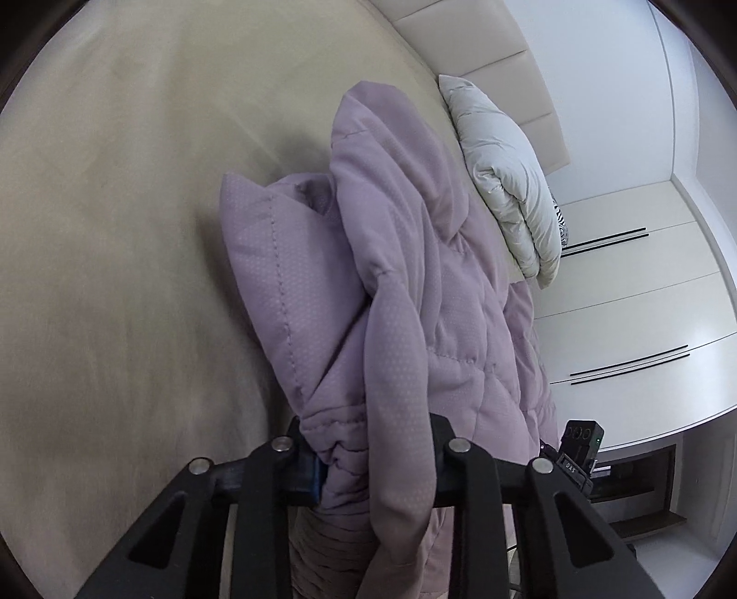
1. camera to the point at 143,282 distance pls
Maybe 2.9 inches.
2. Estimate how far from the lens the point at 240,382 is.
3.8 inches.
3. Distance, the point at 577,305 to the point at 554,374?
Estimated: 19.9 inches.
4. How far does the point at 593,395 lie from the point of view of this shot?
That's 51.2 inches.
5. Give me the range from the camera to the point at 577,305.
61.1 inches.
